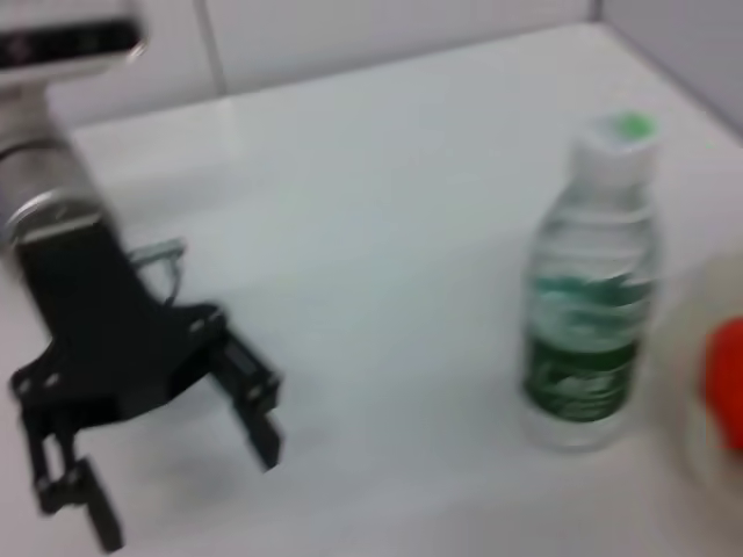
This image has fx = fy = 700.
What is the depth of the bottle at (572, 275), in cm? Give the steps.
True size: about 5.4 cm
Opposite edges: (529, 266), (653, 292)
Size in pixels = sqrt((653 - 529)^2 + (292 - 266)^2) = 127 px
Depth = focal length * true size / size in pixels = 700 * 5.4 / 127 = 29.8 cm
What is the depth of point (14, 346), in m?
0.481
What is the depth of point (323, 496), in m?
0.373
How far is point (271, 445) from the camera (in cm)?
30.3
